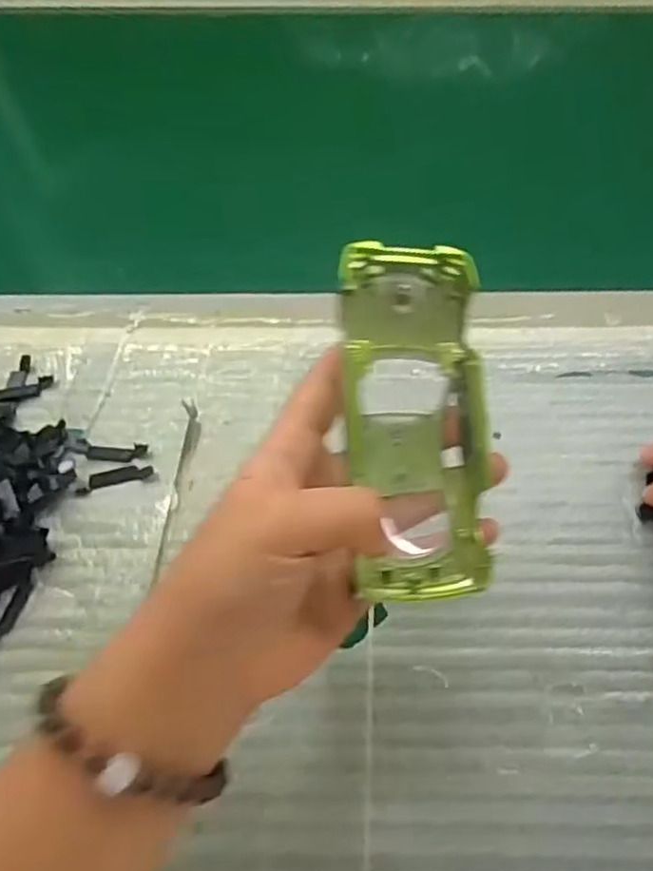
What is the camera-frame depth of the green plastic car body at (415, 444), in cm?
27.2
